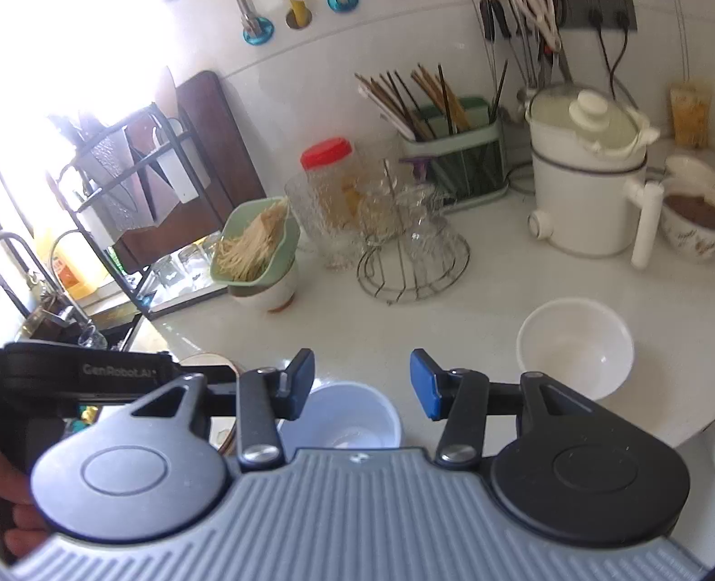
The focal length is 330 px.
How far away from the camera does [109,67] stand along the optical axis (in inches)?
17.31

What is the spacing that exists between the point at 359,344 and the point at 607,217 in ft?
1.170

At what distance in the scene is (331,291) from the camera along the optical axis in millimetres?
508

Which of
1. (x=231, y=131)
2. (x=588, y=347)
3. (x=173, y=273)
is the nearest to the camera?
(x=588, y=347)

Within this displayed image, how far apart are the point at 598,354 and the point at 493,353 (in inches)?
4.63

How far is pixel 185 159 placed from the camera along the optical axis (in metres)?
0.433

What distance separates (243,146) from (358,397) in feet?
1.558

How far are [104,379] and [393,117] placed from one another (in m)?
0.493

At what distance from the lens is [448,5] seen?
1.343 ft

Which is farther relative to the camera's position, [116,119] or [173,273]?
[173,273]

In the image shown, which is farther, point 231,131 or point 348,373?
point 231,131

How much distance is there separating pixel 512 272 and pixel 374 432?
10.65 inches

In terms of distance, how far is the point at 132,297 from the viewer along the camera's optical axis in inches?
23.23

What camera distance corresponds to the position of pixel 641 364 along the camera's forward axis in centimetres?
24.9

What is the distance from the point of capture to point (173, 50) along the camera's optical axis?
43.8 centimetres

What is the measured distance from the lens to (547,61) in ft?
1.240

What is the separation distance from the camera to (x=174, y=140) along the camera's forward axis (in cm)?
41.2

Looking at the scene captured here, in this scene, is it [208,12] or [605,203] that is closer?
[605,203]

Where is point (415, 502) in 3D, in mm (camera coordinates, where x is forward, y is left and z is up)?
(44, -9, -34)

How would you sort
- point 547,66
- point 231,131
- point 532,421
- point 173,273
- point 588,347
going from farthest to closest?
point 173,273, point 231,131, point 547,66, point 588,347, point 532,421

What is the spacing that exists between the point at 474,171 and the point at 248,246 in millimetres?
385

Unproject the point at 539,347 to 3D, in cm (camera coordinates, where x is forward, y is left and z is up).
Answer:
(30.2, -18.5, -6.0)

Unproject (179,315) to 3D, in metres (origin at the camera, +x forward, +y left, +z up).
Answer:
(0.609, 0.360, -0.054)
